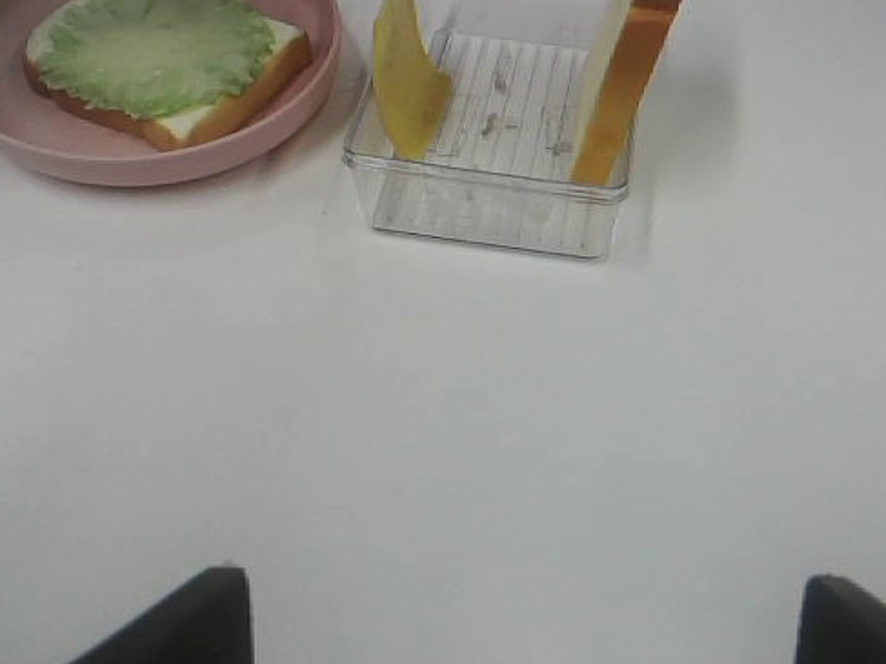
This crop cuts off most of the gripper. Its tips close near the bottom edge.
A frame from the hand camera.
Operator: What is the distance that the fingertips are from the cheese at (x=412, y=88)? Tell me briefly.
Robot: Approximately 15.9 inches.
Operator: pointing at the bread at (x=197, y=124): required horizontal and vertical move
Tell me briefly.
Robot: Approximately 6.2 inches left and 1.5 inches up.
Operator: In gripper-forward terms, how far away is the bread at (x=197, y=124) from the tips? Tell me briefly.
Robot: 14.7 inches ahead.
